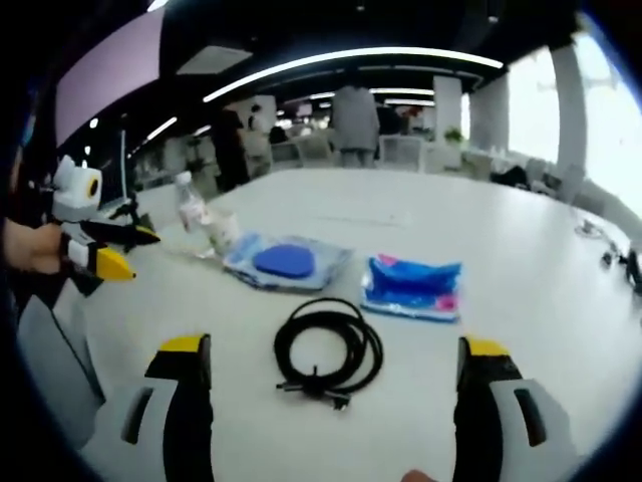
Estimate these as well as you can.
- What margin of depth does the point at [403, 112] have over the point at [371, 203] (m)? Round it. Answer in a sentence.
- It's 3.76 metres farther away.
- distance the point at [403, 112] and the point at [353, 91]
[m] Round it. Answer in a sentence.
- The distance is about 3.56 metres.
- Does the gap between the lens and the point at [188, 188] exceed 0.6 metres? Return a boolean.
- False
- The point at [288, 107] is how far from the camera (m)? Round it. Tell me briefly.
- Close to 3.04 metres.
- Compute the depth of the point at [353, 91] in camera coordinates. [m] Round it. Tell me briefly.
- Estimated at 1.68 metres.
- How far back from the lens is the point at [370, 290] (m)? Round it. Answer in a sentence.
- It's 0.26 metres away.
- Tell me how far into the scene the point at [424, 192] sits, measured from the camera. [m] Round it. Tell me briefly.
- Looks like 0.64 metres.
